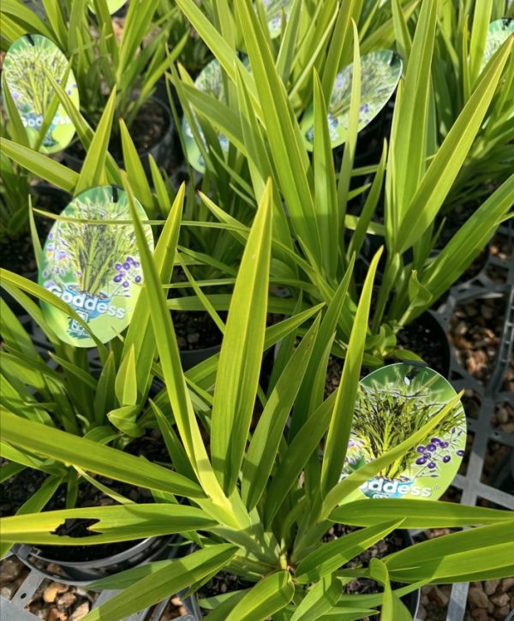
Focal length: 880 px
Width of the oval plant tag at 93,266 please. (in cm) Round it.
approx. 8 cm
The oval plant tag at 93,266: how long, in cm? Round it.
approx. 12 cm
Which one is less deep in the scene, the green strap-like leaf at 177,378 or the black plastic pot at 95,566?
the green strap-like leaf
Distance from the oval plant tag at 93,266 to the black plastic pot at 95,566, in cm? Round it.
approx. 23 cm
